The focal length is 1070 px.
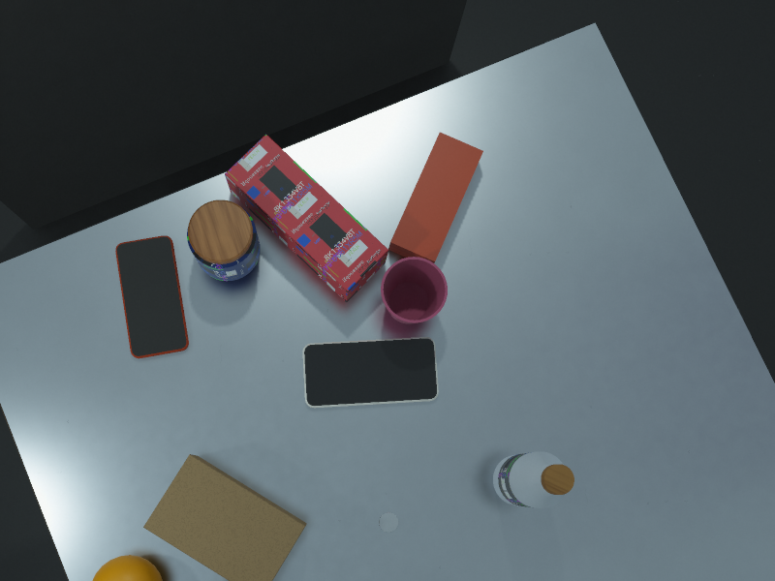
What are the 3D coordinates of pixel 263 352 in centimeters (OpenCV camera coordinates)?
(-15.0, 7.5, 128.9)

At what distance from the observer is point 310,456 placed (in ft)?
4.17

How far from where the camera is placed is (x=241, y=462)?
49.79 inches

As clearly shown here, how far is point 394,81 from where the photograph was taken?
2156mm

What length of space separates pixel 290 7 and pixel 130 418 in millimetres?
699

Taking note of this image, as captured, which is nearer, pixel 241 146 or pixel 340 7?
pixel 340 7

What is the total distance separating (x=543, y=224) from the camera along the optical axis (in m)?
1.34

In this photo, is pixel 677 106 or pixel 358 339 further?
pixel 677 106

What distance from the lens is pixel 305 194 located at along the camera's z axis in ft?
4.09

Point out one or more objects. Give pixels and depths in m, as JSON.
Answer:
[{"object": "bottle", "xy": [532, 479], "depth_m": 1.105}, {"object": "block", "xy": [435, 198], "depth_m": 1.292}]

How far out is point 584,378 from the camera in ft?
4.29

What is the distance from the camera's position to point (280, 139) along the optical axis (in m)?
2.14

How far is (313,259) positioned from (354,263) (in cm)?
4.8

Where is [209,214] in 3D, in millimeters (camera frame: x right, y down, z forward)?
(-200, -86, 1208)

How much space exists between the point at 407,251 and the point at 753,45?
1283 mm

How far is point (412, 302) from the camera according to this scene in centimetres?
130.6

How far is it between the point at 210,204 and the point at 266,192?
2.78 inches

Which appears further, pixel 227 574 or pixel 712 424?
pixel 712 424
